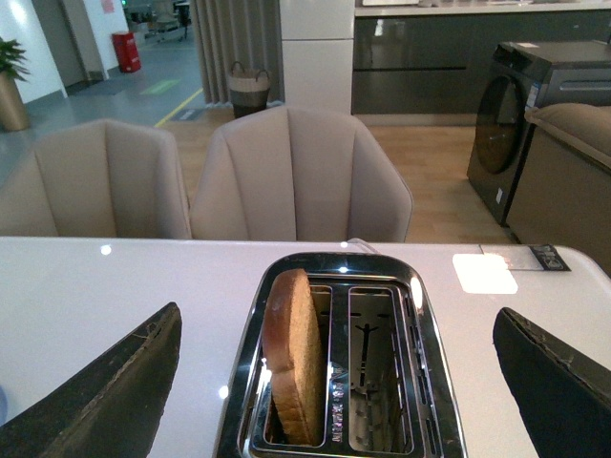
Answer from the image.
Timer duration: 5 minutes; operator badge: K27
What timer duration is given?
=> 5 minutes
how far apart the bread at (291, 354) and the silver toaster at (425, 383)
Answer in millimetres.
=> 97 mm
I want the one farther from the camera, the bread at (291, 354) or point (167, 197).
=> point (167, 197)
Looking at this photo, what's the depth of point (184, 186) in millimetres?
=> 824 mm
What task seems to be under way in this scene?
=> Putting bread in a toaster
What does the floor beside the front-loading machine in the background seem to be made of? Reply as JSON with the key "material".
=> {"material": "wood"}
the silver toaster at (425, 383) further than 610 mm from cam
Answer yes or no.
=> no
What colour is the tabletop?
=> The tabletop is white.
